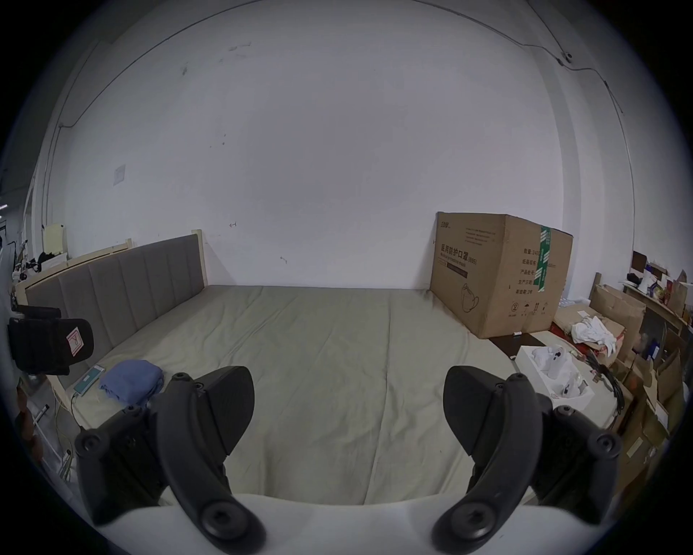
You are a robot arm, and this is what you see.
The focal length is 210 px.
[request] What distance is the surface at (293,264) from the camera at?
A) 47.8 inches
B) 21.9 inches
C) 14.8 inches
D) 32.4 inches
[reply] A) 47.8 inches
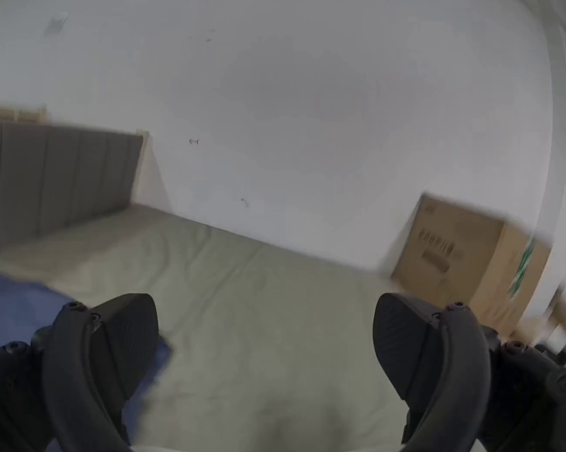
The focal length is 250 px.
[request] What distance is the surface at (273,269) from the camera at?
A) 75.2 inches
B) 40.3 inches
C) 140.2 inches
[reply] B) 40.3 inches
